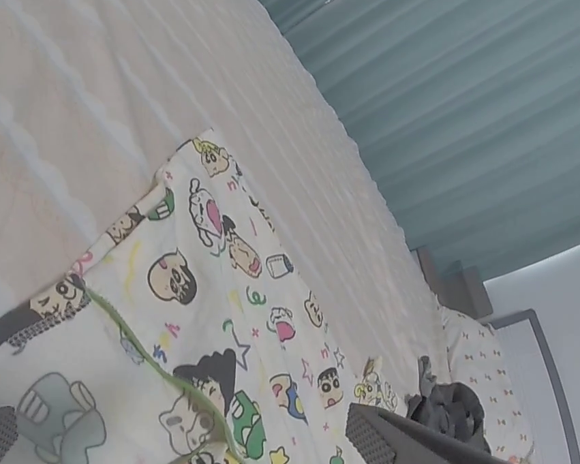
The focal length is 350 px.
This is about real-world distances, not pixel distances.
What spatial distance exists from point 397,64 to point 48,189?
145.8 cm

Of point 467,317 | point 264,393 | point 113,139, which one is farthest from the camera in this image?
point 467,317

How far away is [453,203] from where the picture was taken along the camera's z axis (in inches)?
67.53

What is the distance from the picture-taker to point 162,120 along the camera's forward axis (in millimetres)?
296

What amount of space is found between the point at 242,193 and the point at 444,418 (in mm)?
673

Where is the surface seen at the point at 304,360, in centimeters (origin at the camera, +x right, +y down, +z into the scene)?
(1.8, 12.6, 34.5)

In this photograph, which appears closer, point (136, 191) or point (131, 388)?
point (131, 388)

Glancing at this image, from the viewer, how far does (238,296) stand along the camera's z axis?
11.28 inches

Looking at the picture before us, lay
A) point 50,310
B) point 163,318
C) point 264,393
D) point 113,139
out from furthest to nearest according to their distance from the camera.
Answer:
point 264,393 > point 113,139 > point 163,318 > point 50,310

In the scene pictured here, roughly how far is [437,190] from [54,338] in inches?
69.02

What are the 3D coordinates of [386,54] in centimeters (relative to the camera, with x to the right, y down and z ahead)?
(40.6, -67.8, 133.3)

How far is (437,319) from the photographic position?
57.24 inches

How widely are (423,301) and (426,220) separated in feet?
1.976

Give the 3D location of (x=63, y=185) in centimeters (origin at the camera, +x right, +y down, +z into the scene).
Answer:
(-13.1, -2.9, 17.7)

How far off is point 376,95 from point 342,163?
659mm

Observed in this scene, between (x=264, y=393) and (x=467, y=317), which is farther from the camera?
(x=467, y=317)

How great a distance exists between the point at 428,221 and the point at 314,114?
1.114 metres

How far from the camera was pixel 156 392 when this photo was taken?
176 mm

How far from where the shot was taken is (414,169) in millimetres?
1622

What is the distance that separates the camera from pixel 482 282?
1984 mm

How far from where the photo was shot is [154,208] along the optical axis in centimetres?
22.9

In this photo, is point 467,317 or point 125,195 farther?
point 467,317

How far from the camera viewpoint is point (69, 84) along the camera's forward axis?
0.210 meters
